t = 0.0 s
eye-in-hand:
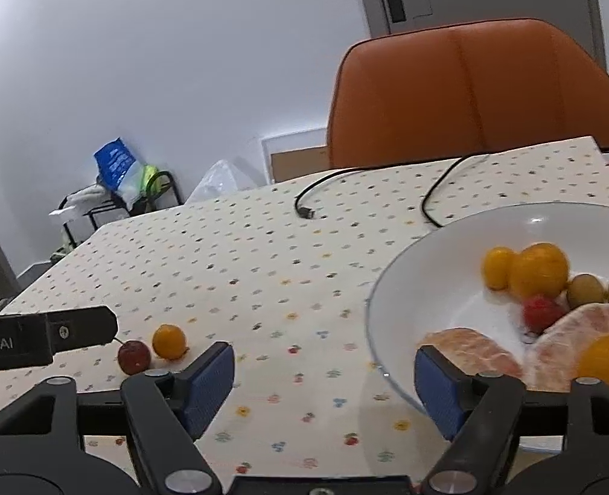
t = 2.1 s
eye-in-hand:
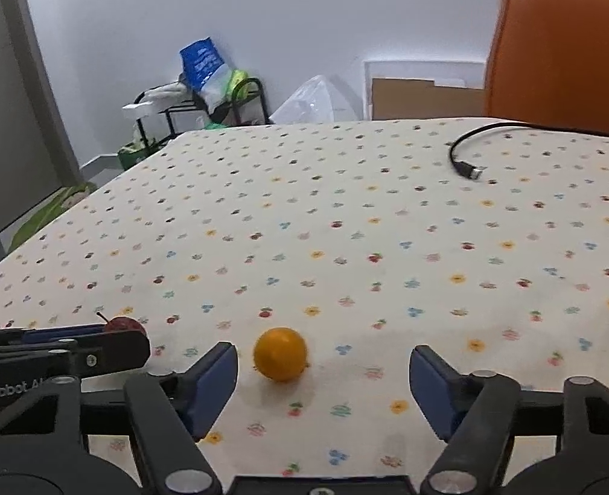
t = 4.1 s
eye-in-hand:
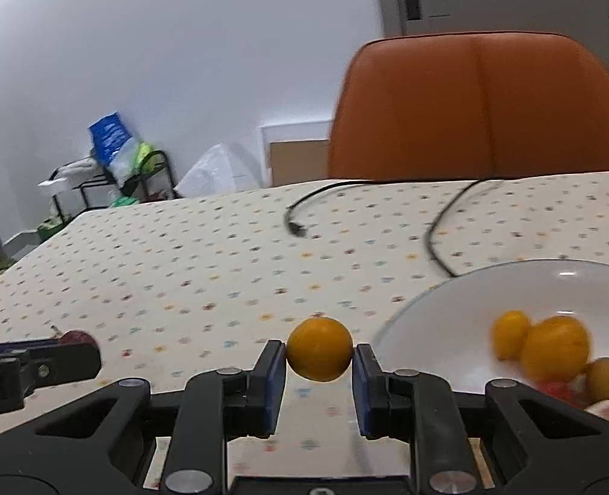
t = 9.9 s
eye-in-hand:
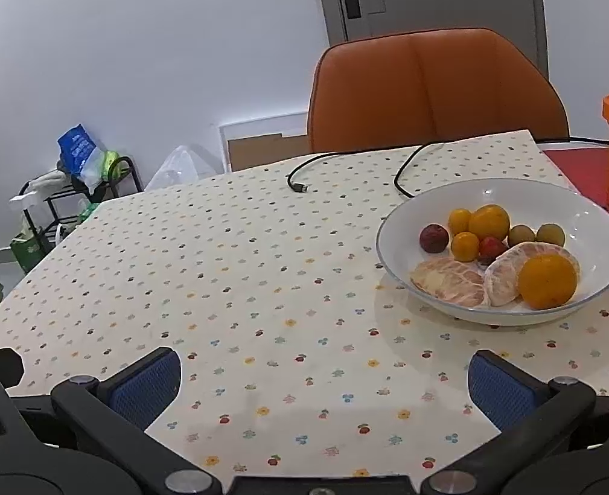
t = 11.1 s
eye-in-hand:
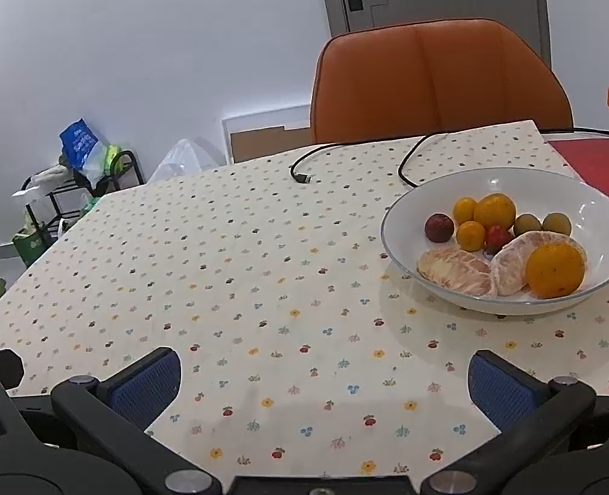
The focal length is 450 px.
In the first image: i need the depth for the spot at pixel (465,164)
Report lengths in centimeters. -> The distance from the camera to the spot at pixel (465,164) comes out to 49.3 cm.
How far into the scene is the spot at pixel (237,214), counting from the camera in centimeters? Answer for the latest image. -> The spot at pixel (237,214) lies at roughly 52.2 cm from the camera.
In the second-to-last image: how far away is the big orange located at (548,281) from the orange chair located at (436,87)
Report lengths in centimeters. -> In the real scene, the orange chair located at (436,87) and the big orange located at (548,281) are separated by 57.1 cm, point to point.
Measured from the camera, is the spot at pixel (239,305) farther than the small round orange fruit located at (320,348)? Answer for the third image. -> Yep.
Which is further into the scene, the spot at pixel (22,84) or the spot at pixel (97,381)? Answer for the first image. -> Depth comparison of the spot at pixel (22,84) and the spot at pixel (97,381): the farther is the spot at pixel (22,84).
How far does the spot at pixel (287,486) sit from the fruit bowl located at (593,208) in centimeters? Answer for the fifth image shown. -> Straight-line distance, the fruit bowl located at (593,208) to the spot at pixel (287,486): 37.7 cm.
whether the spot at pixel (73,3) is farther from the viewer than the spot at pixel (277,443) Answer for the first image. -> Yep.
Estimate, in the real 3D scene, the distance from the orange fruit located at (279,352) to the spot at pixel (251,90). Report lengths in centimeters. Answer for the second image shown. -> The distance separating the orange fruit located at (279,352) and the spot at pixel (251,90) is roughly 176.5 cm.
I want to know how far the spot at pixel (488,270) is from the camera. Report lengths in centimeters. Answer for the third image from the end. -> From the look of it, the spot at pixel (488,270) is 25.0 cm from the camera.
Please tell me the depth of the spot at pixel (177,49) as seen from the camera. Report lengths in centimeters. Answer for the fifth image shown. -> The camera is separated from the spot at pixel (177,49) by 171.9 cm.
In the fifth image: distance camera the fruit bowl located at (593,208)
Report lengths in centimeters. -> Along the camera's viewing axis, the fruit bowl located at (593,208) is 33.0 cm out.
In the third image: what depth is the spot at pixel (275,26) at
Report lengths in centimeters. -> The camera is separated from the spot at pixel (275,26) by 154.2 cm.
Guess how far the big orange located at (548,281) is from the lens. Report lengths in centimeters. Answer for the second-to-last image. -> The camera sees the big orange located at (548,281) at a depth of 27.2 cm.
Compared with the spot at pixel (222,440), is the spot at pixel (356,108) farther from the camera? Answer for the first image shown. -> Yep.
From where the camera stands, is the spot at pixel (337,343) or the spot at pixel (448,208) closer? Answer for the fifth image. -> Of the spot at pixel (337,343) and the spot at pixel (448,208), the one in front from the camera's view is the spot at pixel (337,343).
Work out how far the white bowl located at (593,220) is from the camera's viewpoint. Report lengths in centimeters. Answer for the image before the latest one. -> The distance from the camera to the white bowl located at (593,220) comes out to 33.0 cm.
